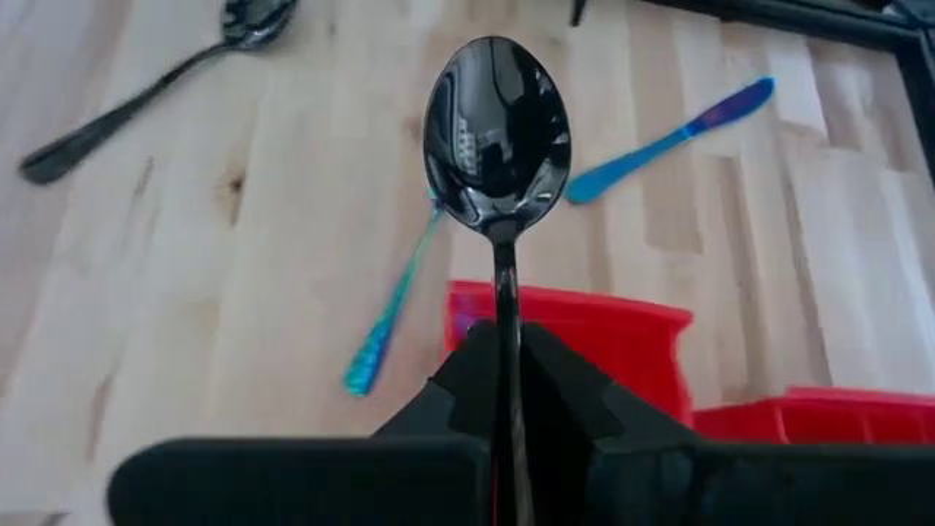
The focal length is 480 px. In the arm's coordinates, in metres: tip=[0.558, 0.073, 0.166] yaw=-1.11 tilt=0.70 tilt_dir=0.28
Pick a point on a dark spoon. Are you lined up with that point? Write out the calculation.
Dark spoon: pixel (497, 132)
Going straight down, the gripper lands at: (437, 388)
Offset right in the picture ≈ -0.004 m
Offset up in the picture ≈ 0.051 m
Picture right, in the arm's axes = (cos(yaw), sin(yaw)) = (cos(-1.11), sin(-1.11)) = (0.445, -0.896)
Picture up, in the arm's axes = (-sin(yaw), cos(yaw)) = (0.896, 0.445)
Move = offset right × picture right + offset up × picture up = -0.004 × (0.445, -0.896) + 0.051 × (0.896, 0.445) = (0.044, 0.026) m
Goal = tip + move = (0.558, 0.073) + (0.044, 0.026) = (0.602, 0.099) m
Distance to move = √(0.044² + 0.026²) = 0.051 m
Lined up (within 0.02 m)? 0.051 ≥ 0.02, so no
